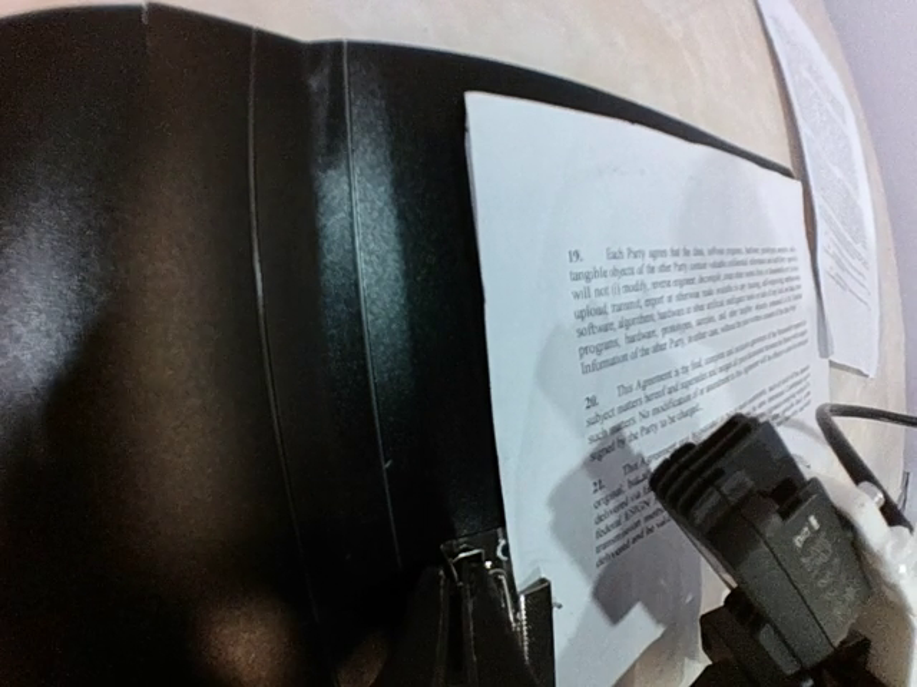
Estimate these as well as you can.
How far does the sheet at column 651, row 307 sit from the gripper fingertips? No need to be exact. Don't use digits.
Nine centimetres
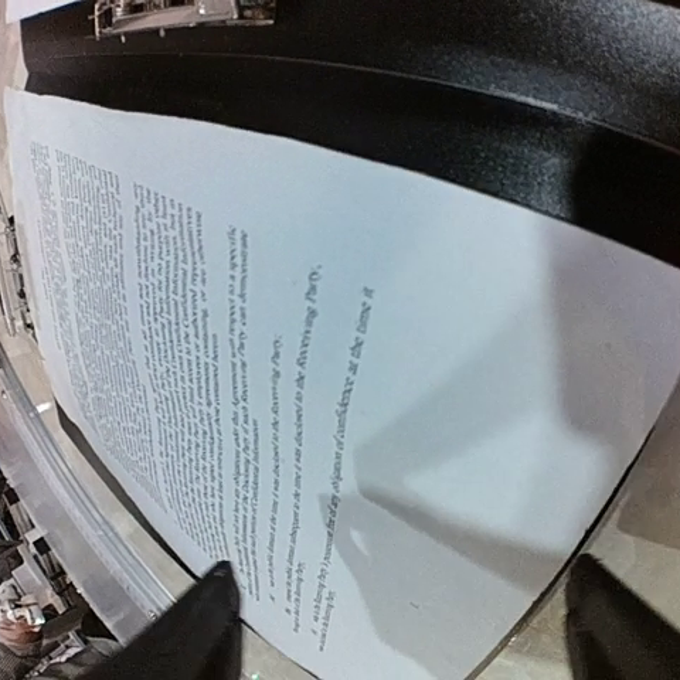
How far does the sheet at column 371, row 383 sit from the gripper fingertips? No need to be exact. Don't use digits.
Five centimetres
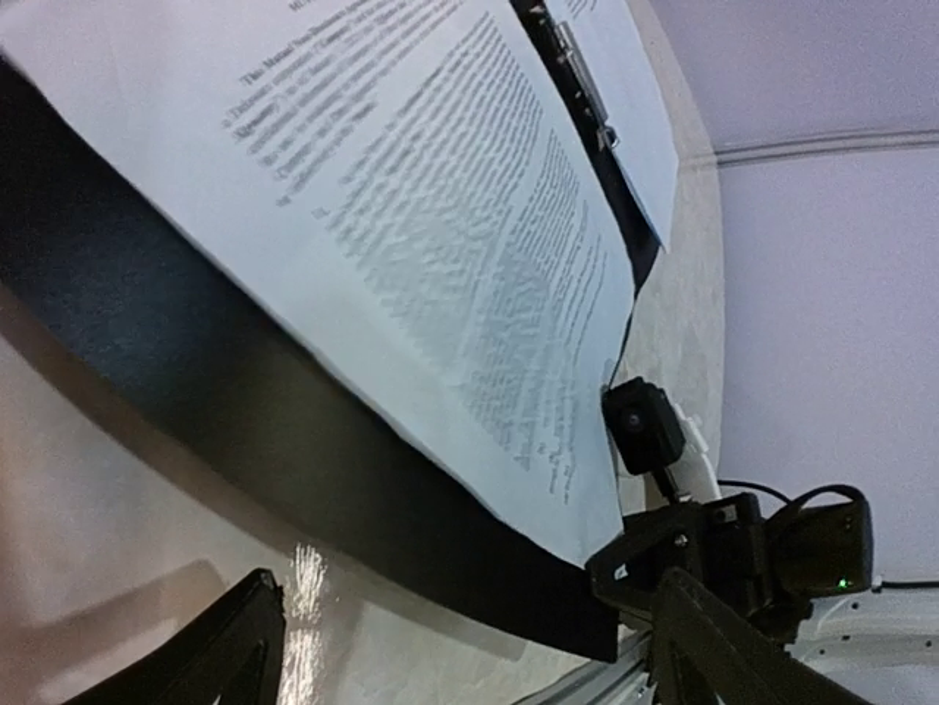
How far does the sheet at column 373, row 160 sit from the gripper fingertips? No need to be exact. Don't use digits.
Thirteen centimetres
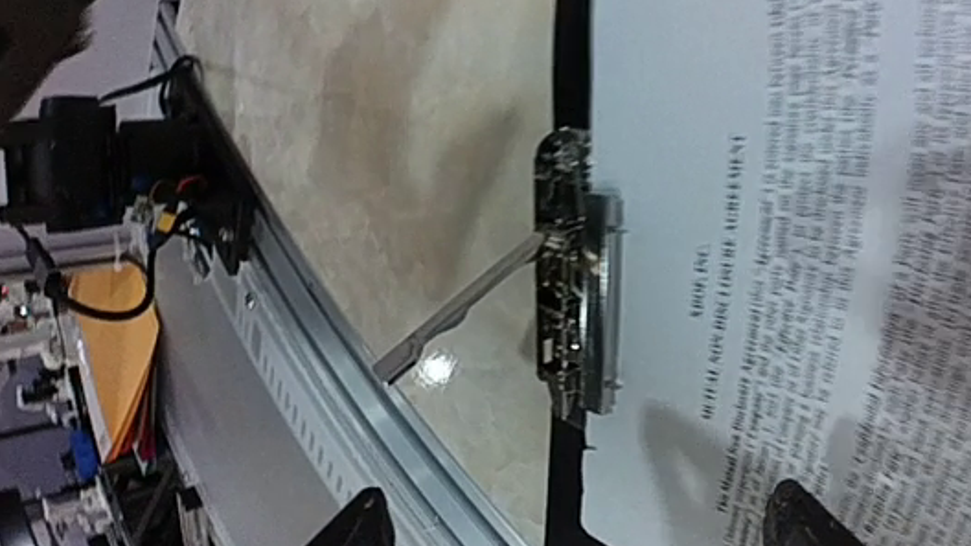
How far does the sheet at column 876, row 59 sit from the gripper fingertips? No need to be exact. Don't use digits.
Eleven centimetres
